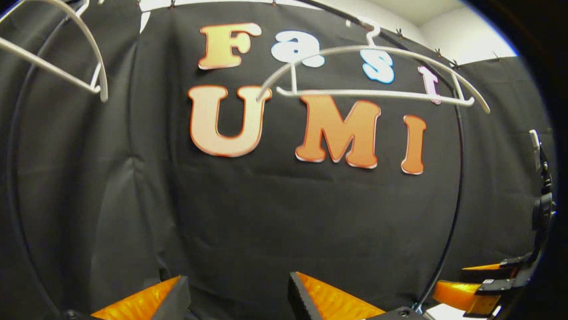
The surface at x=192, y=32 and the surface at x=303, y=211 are 41.1 inches apart.
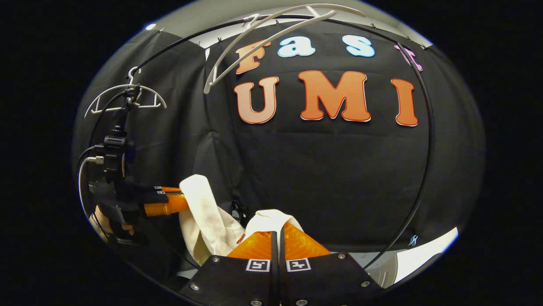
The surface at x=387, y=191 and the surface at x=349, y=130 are 19.1 inches apart.
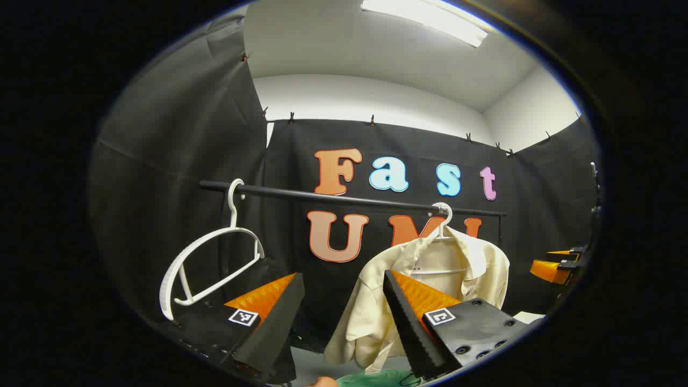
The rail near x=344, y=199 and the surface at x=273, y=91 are 90.3 inches apart.
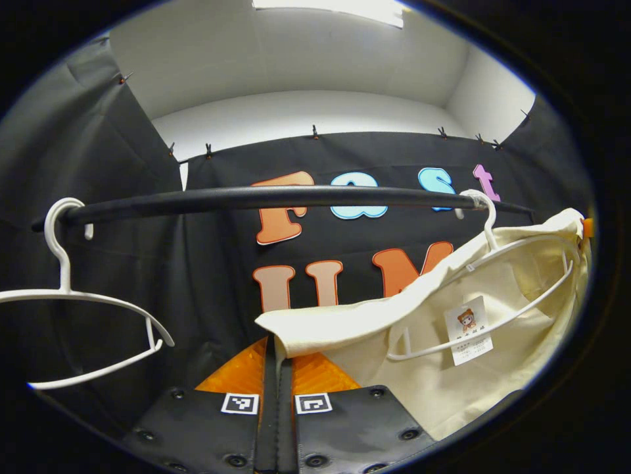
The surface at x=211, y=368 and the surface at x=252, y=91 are 108.7 inches apart.
